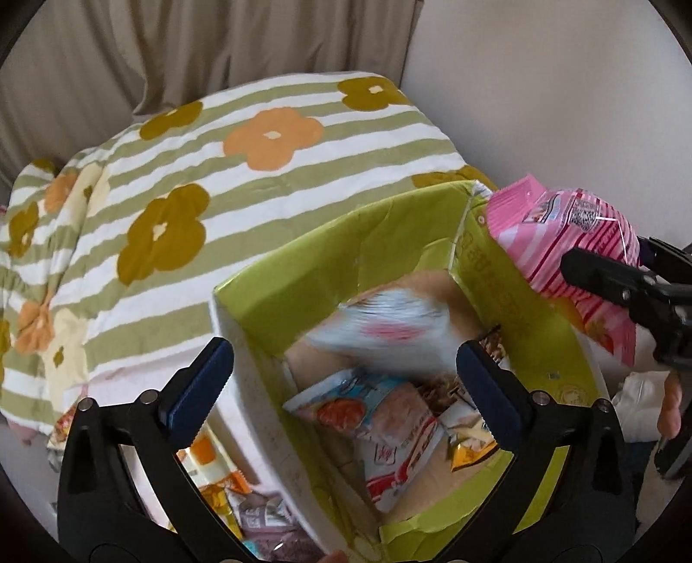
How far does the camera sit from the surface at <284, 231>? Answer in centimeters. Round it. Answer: Looking through the camera, the surface at <284, 231> is about 56 centimeters away.
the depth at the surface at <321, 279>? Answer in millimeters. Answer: From the lens, the surface at <321, 279> is about 225 millimeters away.
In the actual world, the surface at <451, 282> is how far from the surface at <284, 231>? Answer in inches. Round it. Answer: Going straight from the surface at <451, 282> to the surface at <284, 231> covers 15 inches.
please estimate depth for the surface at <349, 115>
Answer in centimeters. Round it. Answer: Measured from the camera, the surface at <349, 115> is 75 centimeters away.
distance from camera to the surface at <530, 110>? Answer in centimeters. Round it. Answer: The camera is separated from the surface at <530, 110> by 54 centimeters.
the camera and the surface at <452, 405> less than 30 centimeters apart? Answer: yes
